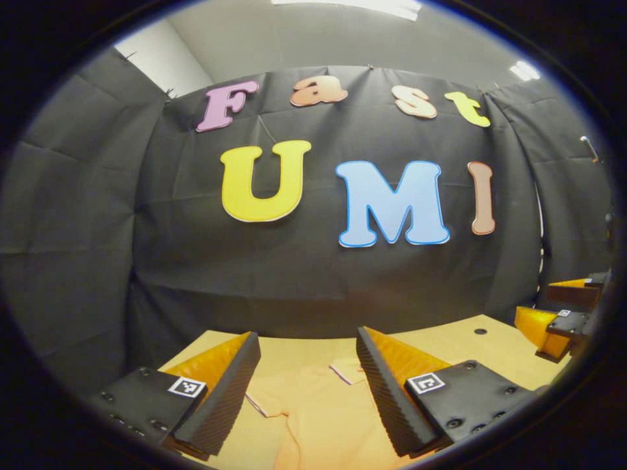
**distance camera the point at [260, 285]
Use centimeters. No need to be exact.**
Its depth is about 69 centimeters.

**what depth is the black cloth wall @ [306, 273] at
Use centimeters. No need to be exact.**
Roughly 69 centimeters.

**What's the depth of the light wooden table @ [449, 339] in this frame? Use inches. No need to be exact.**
It's roughly 21 inches from the lens.

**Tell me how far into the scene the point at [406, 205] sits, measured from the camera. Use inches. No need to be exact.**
The depth is 27 inches.

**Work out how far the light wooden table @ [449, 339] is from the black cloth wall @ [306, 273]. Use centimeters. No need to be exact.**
About 59 centimeters, straight-line.

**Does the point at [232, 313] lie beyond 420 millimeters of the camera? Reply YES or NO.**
YES

